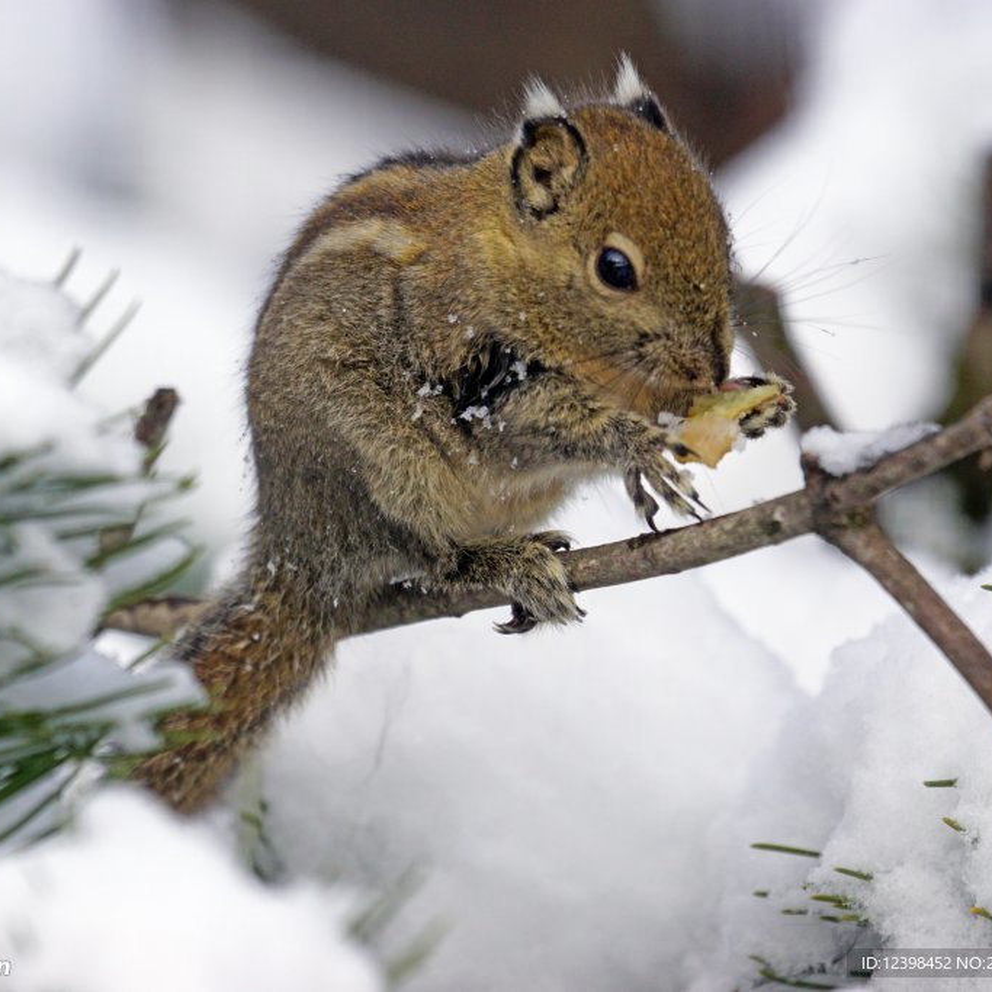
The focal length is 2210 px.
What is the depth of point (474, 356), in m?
0.43
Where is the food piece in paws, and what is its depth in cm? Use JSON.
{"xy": [732, 417], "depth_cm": 39.0}
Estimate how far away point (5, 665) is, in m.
0.26
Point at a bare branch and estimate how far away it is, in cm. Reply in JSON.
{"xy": [680, 542], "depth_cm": 31.6}
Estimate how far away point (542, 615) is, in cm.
39.6
